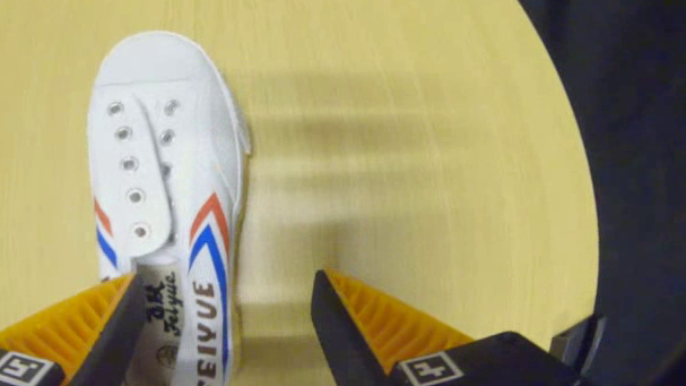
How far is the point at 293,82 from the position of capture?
8.30 inches

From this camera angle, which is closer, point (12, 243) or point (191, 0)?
point (12, 243)

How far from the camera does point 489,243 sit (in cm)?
22.3

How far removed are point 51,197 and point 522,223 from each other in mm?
305

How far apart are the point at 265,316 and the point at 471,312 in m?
0.130

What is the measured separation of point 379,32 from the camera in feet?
0.751

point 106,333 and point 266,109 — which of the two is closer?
point 106,333

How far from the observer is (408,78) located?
0.227 metres

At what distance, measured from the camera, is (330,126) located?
8.31 inches

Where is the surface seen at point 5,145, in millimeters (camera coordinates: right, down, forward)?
(-224, -27, 166)

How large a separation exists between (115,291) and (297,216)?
0.106 m

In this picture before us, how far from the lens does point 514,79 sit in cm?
24.6

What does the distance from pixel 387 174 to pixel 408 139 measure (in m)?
0.029

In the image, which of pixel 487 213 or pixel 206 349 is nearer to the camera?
pixel 206 349

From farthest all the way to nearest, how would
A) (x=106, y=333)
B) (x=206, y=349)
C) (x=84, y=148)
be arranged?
(x=84, y=148), (x=206, y=349), (x=106, y=333)

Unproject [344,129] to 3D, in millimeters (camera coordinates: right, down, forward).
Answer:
(1, -42, 212)

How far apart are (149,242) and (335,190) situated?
0.105 meters

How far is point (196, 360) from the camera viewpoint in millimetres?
139

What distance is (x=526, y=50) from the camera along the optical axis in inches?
10.04

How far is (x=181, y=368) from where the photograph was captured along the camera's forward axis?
0.137 meters

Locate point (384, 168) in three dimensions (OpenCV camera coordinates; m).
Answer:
(0.025, -0.016, 0.214)

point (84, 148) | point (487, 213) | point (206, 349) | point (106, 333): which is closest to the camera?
point (106, 333)

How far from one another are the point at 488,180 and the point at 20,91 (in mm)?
336
